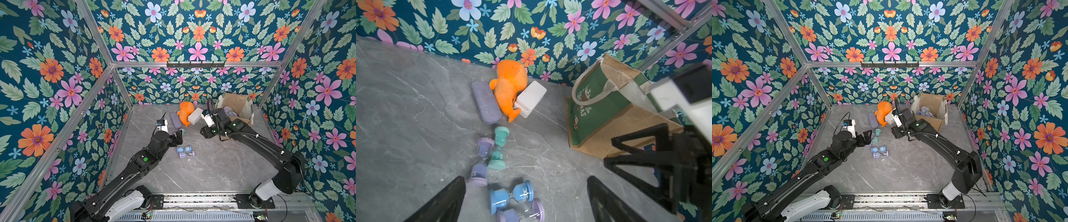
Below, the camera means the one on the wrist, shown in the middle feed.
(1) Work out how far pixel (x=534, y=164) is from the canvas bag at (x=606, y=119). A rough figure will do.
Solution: 9 inches.
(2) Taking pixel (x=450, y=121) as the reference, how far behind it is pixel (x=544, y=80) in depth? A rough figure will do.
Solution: 11 inches.
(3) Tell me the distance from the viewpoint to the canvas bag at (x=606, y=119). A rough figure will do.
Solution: 14 inches.
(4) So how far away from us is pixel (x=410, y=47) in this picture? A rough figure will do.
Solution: 18 inches.
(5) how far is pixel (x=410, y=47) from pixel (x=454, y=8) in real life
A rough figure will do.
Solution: 9 inches.
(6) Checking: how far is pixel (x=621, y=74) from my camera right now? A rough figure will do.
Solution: 19 inches.
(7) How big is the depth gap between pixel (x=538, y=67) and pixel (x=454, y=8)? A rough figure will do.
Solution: 8 inches.
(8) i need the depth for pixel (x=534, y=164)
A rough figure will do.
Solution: 15 inches.
